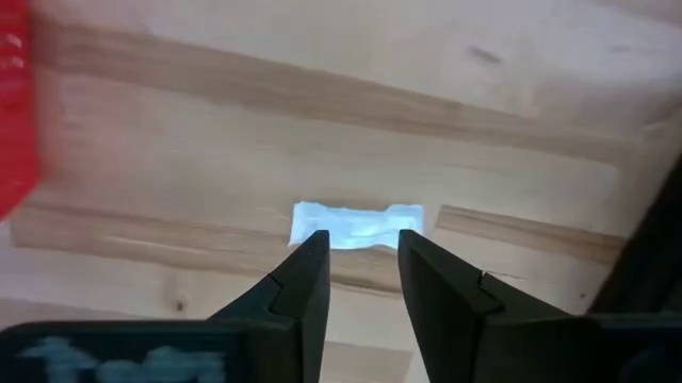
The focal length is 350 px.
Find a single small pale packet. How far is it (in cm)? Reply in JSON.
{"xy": [357, 222], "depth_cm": 15.7}
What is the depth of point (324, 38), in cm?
12.7
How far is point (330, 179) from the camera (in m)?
0.148
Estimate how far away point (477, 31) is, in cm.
12.8
